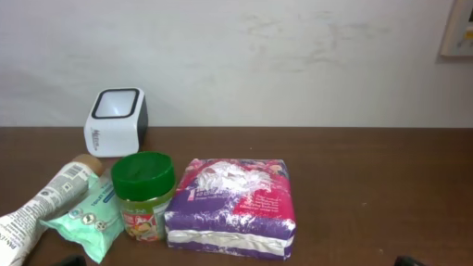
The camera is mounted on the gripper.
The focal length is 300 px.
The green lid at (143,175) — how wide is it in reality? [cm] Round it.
6
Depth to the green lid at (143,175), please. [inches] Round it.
12
